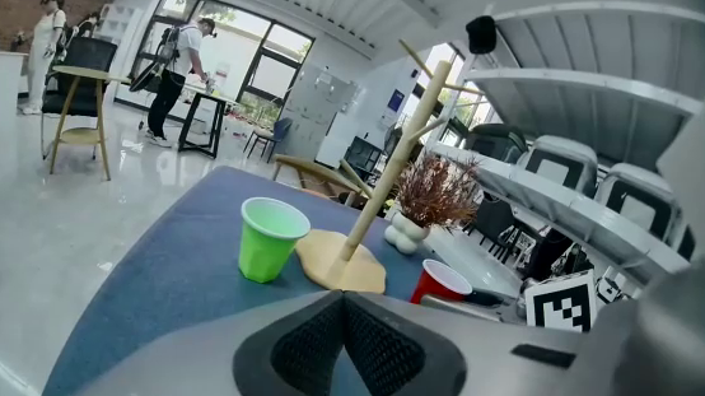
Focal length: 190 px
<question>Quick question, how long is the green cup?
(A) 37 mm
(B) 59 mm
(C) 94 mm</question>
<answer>(C) 94 mm</answer>
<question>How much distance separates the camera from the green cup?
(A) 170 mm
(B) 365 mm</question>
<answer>(A) 170 mm</answer>
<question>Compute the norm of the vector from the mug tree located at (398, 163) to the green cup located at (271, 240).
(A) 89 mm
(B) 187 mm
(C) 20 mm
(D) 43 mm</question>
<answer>(B) 187 mm</answer>
